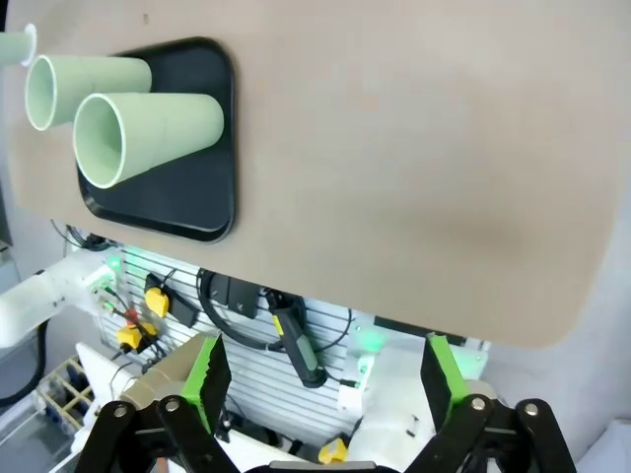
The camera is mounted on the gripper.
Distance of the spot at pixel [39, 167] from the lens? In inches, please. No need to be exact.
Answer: ~23 in.
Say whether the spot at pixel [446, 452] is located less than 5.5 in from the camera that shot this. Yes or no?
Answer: Yes.
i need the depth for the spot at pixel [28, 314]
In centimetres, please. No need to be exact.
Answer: ~59 cm.
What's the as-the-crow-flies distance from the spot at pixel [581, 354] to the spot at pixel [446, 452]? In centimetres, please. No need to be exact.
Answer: ~147 cm.
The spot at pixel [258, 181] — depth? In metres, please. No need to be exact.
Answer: ~0.41 m.
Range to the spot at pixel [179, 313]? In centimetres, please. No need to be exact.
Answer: ~76 cm.
